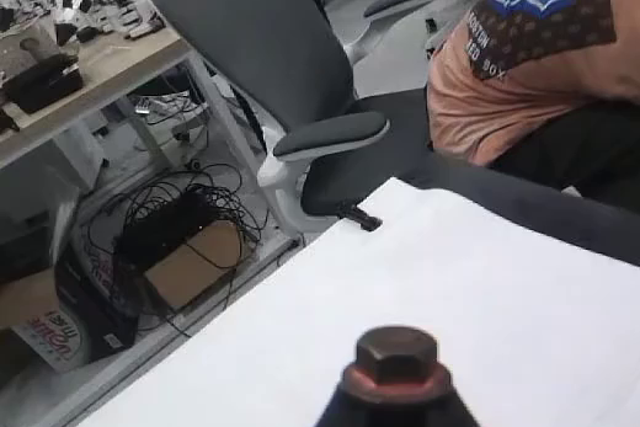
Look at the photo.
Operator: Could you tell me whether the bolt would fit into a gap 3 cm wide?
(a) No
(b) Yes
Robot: (b) Yes
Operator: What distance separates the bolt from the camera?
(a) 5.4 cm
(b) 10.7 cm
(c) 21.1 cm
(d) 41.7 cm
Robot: (b) 10.7 cm
